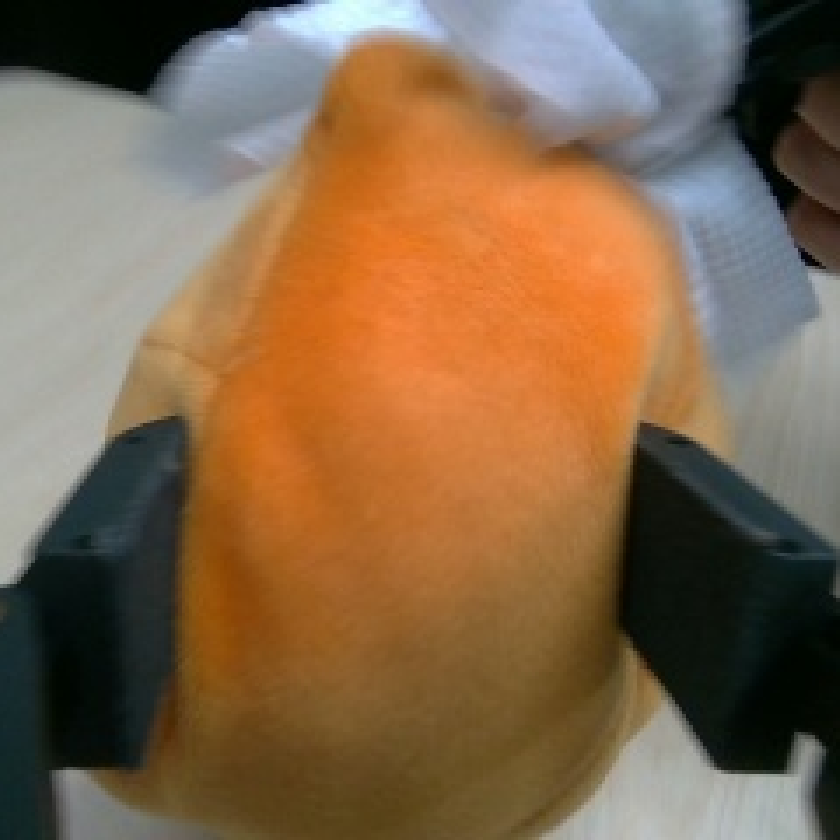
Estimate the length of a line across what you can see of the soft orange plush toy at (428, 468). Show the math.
Physical size ≈ 6.5 cm
Edges: (128, 388), (625, 521)
Size in pixels = √((625 − 128)² + (521 − 388)²) = 514 px
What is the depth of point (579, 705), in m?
0.09
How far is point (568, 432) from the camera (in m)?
0.09
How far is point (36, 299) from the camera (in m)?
0.32
